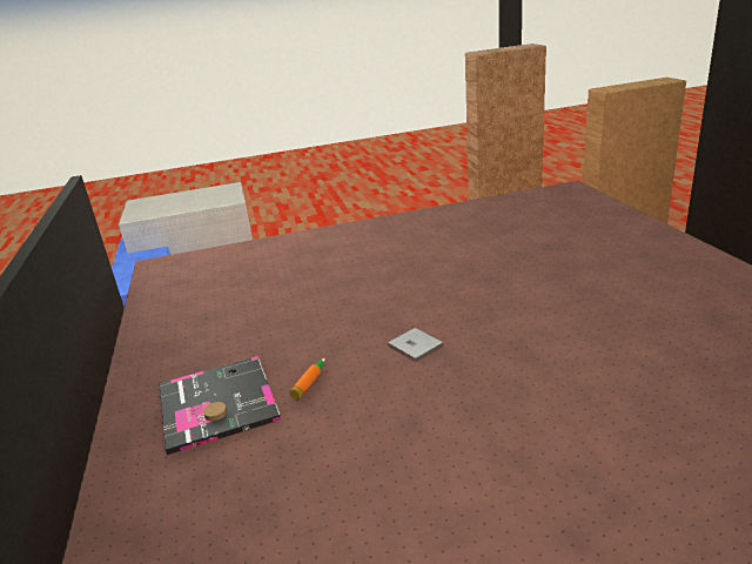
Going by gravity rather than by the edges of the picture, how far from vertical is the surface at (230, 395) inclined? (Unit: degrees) 90°
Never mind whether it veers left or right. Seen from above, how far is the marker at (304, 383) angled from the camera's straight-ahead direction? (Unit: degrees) 25°
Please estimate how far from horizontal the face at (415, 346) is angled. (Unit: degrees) 4°
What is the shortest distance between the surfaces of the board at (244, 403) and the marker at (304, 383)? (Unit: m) 0.022 m
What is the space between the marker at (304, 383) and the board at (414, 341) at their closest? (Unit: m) 0.098 m
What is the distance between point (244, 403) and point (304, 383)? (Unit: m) 0.083 m
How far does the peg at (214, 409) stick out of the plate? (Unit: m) 0.008 m
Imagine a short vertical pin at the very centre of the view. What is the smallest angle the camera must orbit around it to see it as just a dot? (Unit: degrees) 63°
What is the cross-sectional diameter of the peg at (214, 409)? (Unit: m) 0.029 m
